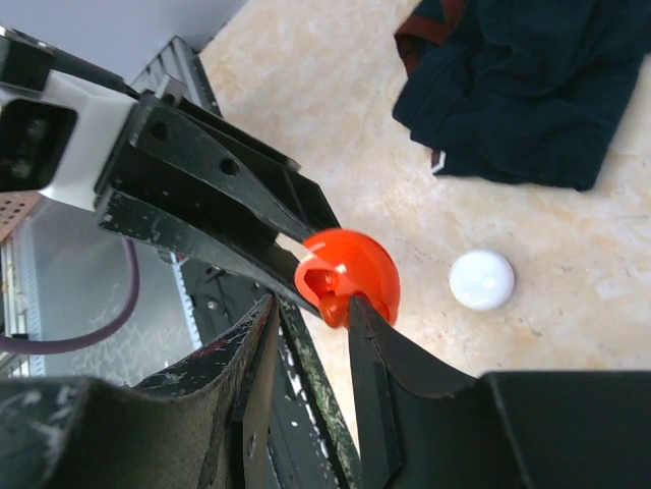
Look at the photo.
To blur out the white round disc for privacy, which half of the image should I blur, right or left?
right
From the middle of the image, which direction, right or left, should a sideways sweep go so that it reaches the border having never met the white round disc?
left
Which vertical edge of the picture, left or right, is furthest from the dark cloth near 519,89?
left
